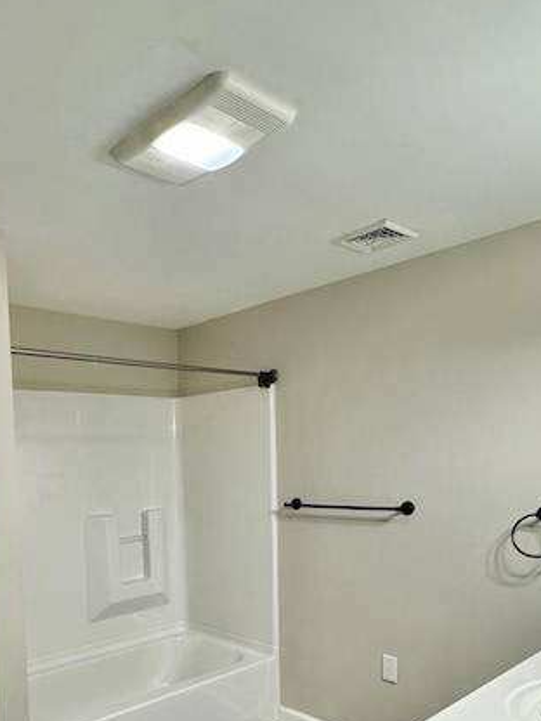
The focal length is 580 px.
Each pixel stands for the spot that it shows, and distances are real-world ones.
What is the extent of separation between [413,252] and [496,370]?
585 millimetres

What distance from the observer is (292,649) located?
2776 millimetres

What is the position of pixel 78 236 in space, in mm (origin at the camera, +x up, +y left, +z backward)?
(418, 698, -2162)

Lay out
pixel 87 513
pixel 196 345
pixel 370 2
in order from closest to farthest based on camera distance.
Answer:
pixel 370 2
pixel 87 513
pixel 196 345

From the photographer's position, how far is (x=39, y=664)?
2.55 metres

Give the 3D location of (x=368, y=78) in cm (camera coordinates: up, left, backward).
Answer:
(57, -19, -149)

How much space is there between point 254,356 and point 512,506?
58.2 inches

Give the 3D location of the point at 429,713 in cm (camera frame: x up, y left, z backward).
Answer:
(-149, -67, -231)

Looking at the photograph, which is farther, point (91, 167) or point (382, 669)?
point (382, 669)

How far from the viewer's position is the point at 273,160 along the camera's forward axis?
178 cm

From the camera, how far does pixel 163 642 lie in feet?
9.99

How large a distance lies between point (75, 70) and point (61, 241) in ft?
3.11

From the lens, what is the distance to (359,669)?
2527 mm

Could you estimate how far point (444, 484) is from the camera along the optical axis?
243 cm

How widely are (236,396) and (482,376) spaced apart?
4.18 ft

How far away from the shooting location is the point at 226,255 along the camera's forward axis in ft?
8.07

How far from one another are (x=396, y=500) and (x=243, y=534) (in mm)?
917

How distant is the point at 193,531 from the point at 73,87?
253cm

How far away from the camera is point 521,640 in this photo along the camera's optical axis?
2.14 metres

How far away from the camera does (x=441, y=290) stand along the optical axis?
8.45 feet

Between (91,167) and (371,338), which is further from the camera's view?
(371,338)

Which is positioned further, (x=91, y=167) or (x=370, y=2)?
(x=91, y=167)

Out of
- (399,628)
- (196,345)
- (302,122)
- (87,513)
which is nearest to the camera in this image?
(302,122)
